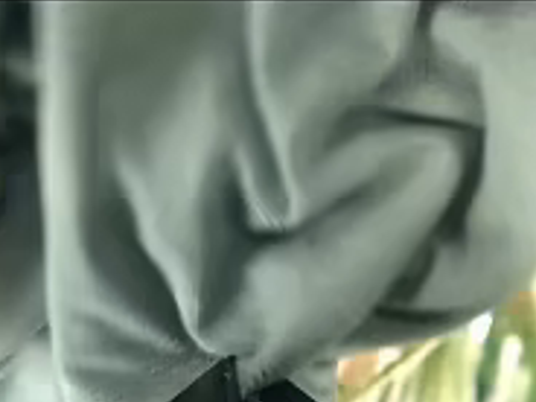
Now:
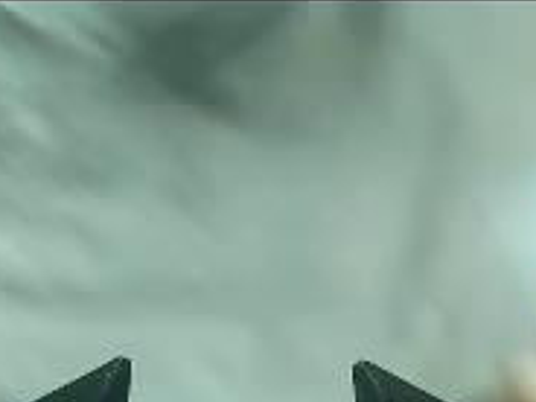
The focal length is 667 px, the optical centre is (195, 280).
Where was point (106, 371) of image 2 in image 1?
on the gripper
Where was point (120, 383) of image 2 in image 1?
on the gripper
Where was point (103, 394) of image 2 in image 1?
on the gripper
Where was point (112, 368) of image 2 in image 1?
on the gripper
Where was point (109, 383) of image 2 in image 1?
on the gripper
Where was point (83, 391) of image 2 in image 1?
on the gripper
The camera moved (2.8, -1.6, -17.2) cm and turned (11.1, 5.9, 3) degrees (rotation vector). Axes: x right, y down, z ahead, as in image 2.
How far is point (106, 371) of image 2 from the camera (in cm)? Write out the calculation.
Match in image 1: it moves with the camera, so can't triangulate
Depth ≈ 15.4 cm
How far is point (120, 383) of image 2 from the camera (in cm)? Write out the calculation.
Match in image 1: it moves with the camera, so can't triangulate
Depth ≈ 15.3 cm
